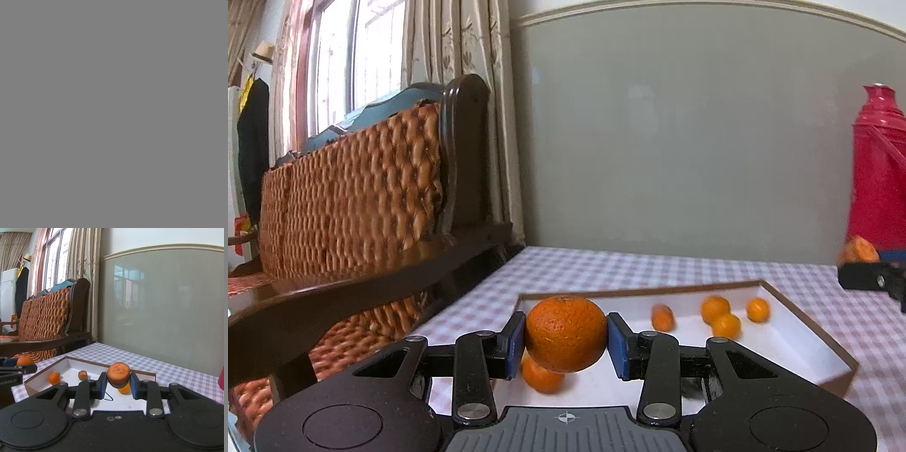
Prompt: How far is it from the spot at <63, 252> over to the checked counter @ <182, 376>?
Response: Straight line: 175.1 cm.

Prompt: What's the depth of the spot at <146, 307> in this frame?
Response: 59.5 cm or so.

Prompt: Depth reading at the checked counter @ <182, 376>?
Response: I'd estimate 41.7 cm.

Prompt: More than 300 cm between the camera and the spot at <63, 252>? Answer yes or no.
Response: no

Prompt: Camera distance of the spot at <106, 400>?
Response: Close to 31.1 cm.

